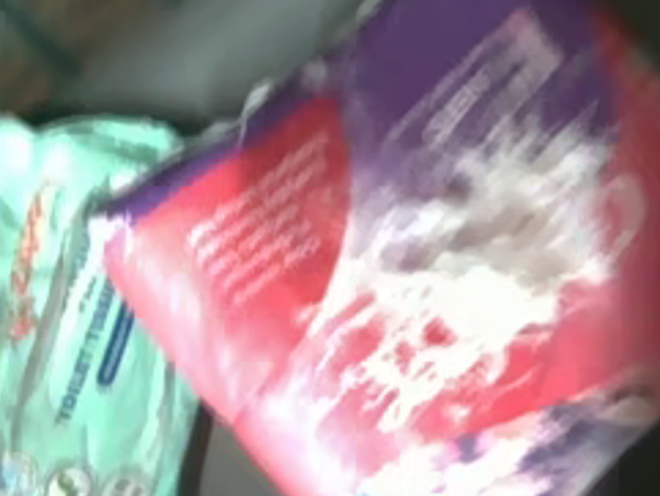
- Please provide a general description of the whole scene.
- A glossy packet in purple and pinkish red, with a white patterned area, fills much of the view. Beside it on the left is a mint-green pack labelled as toilet tissue. The background is dark and grey, and the image is blurred.
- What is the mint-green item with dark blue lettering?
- It is a pack of toilet tissue.
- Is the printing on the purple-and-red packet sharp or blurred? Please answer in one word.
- Blurred
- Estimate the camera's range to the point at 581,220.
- 0.199 m
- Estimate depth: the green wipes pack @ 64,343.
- 0.239 m
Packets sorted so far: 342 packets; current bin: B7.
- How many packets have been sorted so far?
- 342 packets
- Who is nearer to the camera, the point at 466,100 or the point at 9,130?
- The point at 466,100
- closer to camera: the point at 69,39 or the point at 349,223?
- The point at 349,223
